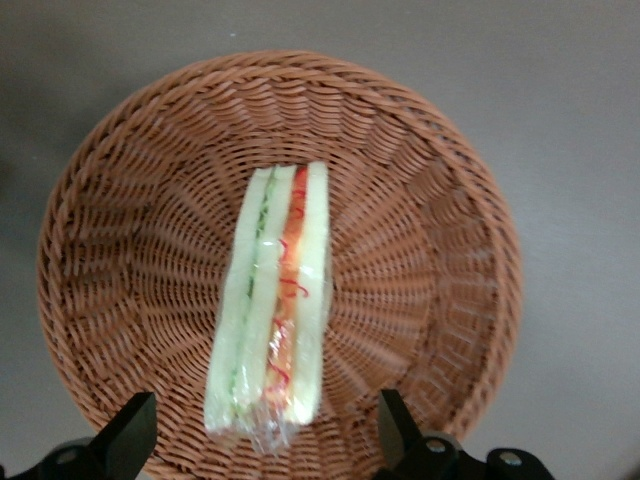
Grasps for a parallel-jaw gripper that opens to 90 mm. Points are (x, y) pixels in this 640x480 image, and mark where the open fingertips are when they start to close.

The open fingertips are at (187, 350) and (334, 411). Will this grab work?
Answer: Yes

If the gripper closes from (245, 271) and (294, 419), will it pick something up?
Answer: No

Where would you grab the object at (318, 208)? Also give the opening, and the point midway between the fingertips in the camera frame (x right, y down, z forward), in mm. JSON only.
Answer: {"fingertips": [[186, 317], [355, 337]], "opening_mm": 83, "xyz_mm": [-25, 40, 188]}

